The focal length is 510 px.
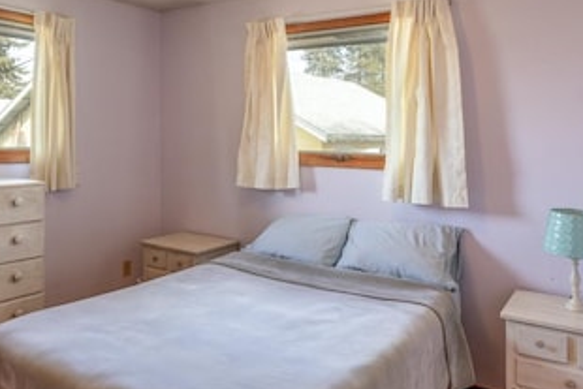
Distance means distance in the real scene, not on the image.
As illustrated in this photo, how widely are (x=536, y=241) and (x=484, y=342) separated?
2.01 ft

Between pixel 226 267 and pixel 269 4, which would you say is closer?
pixel 226 267

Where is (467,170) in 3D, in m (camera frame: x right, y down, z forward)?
(0.93, -0.14, 2.76)

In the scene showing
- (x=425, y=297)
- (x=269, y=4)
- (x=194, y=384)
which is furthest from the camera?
(x=269, y=4)

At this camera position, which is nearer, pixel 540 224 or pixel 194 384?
pixel 194 384

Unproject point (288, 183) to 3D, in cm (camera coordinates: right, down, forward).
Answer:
(-3, -8, 330)

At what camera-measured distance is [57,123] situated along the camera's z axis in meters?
3.18

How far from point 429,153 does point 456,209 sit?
35 cm

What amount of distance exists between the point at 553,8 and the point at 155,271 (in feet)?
9.34

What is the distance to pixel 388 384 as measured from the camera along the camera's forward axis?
1793mm

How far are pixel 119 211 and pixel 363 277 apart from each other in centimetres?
200

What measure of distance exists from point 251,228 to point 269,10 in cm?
150

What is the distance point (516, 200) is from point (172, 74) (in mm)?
2601

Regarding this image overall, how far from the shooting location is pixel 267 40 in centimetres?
334

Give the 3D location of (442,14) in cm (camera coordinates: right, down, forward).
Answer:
(80, -97, 272)

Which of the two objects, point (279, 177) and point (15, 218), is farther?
point (279, 177)

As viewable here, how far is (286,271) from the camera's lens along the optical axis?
276cm

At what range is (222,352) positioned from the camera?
5.83 feet

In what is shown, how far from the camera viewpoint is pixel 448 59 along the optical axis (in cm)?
270

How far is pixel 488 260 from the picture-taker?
9.05ft

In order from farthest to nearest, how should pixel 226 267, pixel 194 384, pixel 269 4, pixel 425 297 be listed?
1. pixel 269 4
2. pixel 226 267
3. pixel 425 297
4. pixel 194 384

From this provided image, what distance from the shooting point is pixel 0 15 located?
2940mm

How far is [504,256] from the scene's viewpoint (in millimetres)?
2718
